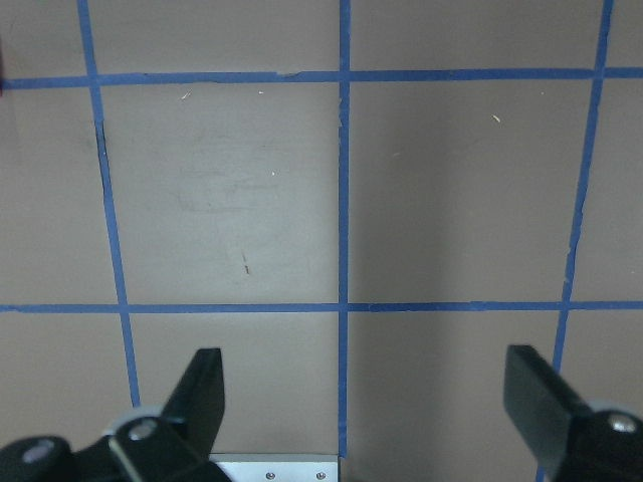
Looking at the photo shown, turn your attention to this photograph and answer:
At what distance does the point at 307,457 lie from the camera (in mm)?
559

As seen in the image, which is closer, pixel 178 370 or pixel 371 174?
pixel 371 174

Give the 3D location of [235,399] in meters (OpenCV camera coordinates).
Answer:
(-0.108, 0.184, 0.541)

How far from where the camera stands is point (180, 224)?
1.589 ft

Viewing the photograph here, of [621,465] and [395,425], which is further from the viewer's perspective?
[395,425]

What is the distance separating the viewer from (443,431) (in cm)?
55.1

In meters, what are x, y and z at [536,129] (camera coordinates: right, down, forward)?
(0.200, -0.107, 0.456)

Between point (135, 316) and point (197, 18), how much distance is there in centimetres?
31.3

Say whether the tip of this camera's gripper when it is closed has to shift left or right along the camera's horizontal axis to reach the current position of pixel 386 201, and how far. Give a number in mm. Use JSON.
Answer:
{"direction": "right", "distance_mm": 46}

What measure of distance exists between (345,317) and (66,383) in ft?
1.08

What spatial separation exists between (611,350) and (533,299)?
0.11 meters

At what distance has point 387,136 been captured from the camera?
0.46 metres

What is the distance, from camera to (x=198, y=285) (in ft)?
1.65

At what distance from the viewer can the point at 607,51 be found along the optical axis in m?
0.44

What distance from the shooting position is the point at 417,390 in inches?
21.11

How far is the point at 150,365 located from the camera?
0.53 meters

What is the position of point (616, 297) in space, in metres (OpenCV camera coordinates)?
(0.309, 0.063, 0.504)

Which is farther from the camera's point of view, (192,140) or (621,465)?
(192,140)

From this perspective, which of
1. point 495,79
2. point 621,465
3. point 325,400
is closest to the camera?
point 621,465

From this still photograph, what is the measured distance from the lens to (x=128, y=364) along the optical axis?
1.738 ft

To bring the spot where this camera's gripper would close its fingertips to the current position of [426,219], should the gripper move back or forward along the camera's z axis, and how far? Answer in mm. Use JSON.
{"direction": "forward", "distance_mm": 322}

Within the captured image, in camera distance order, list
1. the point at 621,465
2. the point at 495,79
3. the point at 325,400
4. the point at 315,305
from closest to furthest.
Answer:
the point at 621,465
the point at 495,79
the point at 315,305
the point at 325,400

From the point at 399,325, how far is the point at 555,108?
10.58 inches

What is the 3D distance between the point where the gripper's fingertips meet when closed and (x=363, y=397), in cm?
40.7

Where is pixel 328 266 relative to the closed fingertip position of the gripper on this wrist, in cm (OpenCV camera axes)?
(-1.3, -1.0, 33.7)

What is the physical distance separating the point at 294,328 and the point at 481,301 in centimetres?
20.5
